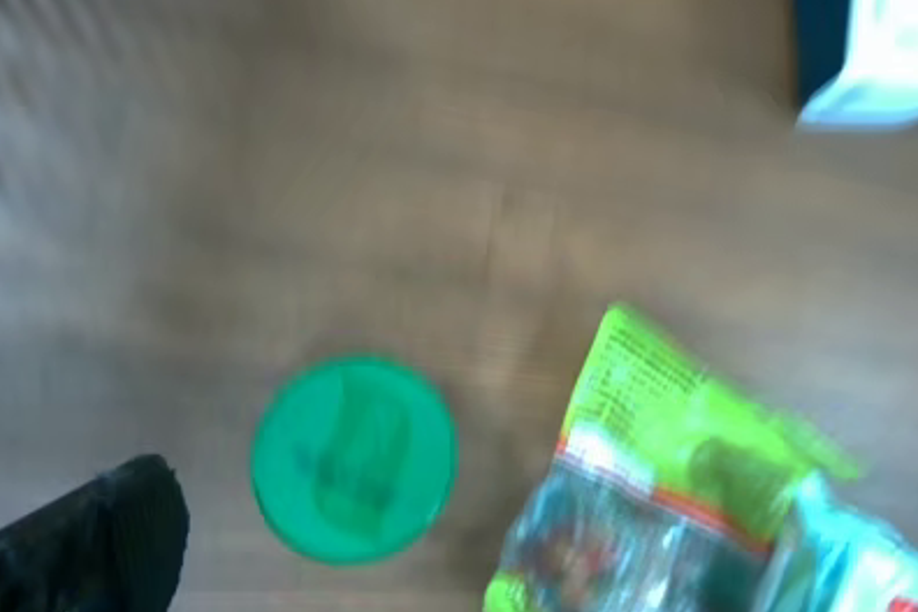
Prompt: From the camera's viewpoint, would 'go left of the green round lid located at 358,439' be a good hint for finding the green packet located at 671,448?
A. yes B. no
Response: B

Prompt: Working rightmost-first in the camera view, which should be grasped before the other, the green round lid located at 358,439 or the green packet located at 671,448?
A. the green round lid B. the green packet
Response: B

